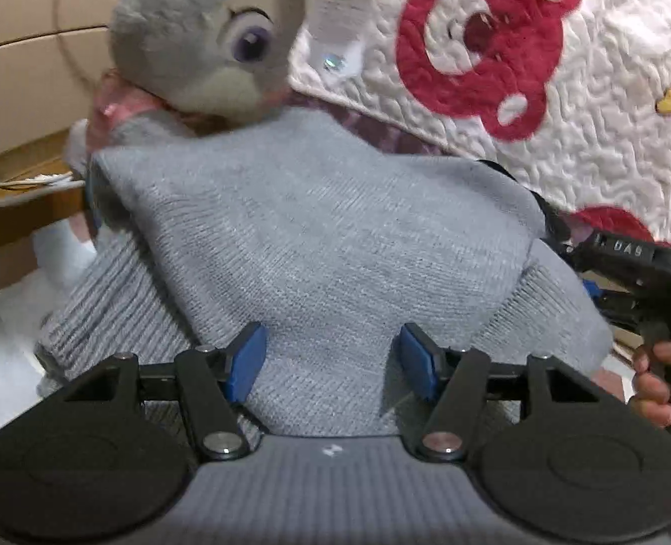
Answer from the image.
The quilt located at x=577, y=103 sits 331 millimeters from the camera.
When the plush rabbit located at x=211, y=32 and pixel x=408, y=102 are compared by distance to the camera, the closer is the plush rabbit located at x=211, y=32.
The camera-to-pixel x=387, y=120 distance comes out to 452 millimeters.
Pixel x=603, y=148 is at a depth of 343 millimeters.
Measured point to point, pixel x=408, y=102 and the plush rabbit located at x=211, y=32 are 272 millimeters apart.
